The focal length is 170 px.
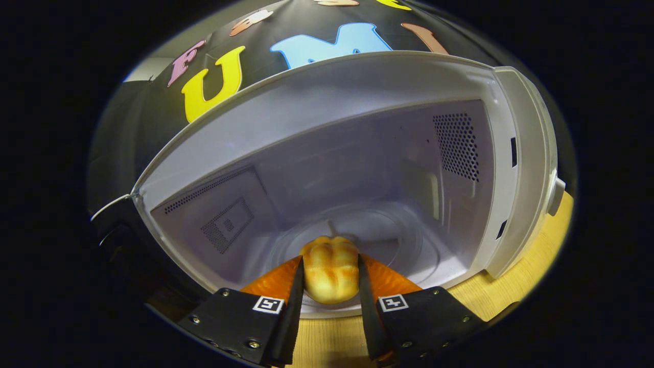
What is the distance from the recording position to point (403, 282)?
0.08 meters

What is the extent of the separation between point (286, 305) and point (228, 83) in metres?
0.59

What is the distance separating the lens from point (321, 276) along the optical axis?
0.350ft

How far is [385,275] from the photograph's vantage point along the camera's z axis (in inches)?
3.76

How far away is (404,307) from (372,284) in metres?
0.03

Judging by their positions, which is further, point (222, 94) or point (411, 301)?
point (222, 94)

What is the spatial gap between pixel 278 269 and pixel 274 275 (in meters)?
0.01

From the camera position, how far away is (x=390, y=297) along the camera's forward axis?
64 mm

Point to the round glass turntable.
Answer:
(409, 239)

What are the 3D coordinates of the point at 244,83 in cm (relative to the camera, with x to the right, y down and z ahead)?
(-24.6, -34.7, 33.0)

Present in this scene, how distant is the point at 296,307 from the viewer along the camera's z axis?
6.9 cm

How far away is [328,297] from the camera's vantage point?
98mm

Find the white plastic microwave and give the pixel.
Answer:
(357, 92)

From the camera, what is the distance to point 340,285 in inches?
4.00

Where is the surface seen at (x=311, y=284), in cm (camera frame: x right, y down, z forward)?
(-1.4, 7.9, 10.5)

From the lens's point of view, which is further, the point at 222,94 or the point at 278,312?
the point at 222,94

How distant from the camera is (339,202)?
0.33 metres
